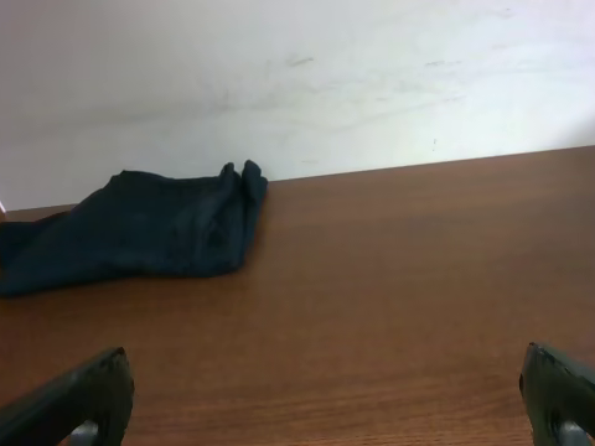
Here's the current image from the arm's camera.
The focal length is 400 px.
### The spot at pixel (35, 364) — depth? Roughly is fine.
38 centimeters

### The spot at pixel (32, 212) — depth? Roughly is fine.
72 centimeters

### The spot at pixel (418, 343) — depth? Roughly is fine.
32 centimeters

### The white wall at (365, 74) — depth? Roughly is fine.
56 centimeters

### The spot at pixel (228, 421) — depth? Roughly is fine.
29 centimeters

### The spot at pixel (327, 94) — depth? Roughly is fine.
58 centimeters

